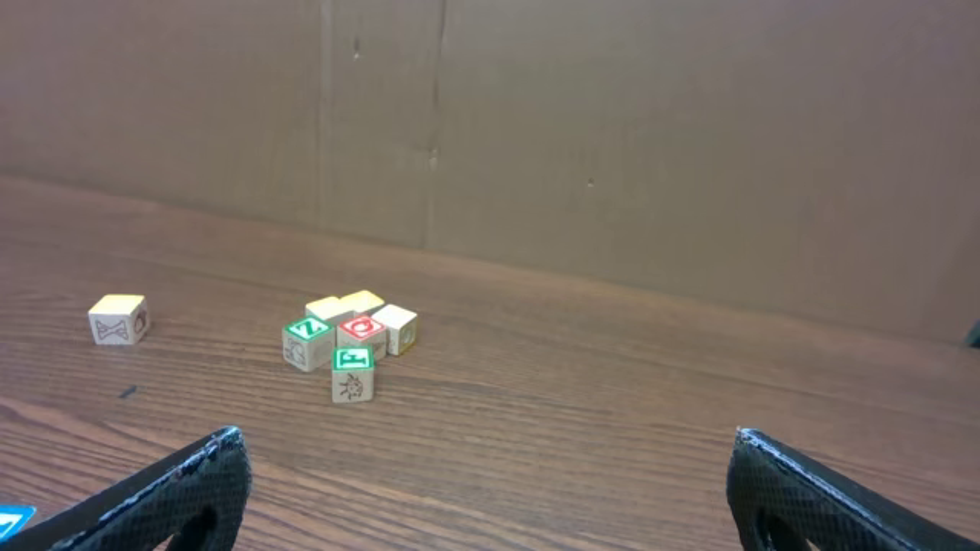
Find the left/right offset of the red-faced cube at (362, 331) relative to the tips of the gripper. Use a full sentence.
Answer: The side-to-side move that centers the gripper on the red-faced cube at (362, 331) is 0.103 meters to the left.
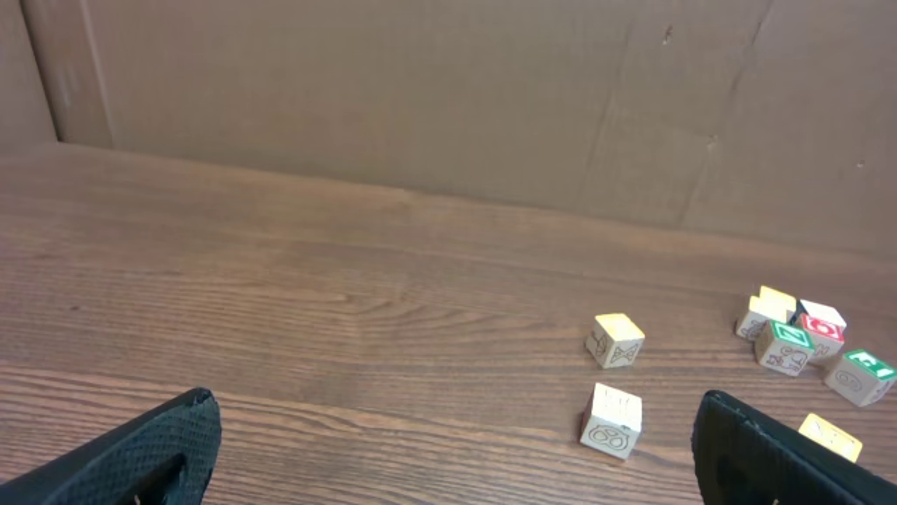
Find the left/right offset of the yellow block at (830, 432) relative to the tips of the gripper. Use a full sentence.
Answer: The side-to-side move that centers the gripper on the yellow block at (830, 432) is 0.248 meters to the right.
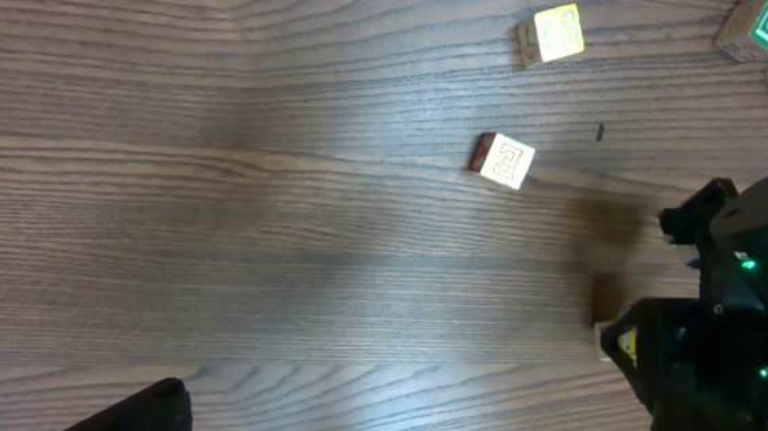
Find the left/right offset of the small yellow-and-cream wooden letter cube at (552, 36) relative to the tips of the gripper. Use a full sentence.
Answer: The side-to-side move that centers the gripper on the small yellow-and-cream wooden letter cube at (552, 36) is 0.088 meters to the right.
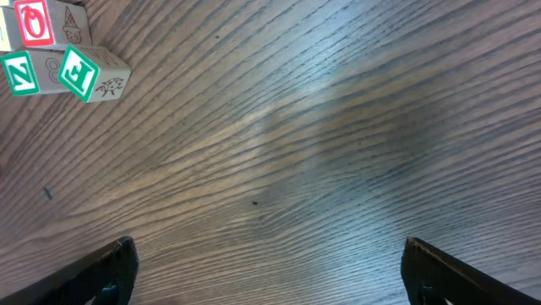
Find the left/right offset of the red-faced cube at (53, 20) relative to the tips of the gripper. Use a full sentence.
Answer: The side-to-side move that centers the gripper on the red-faced cube at (53, 20) is 0.147 meters to the left.
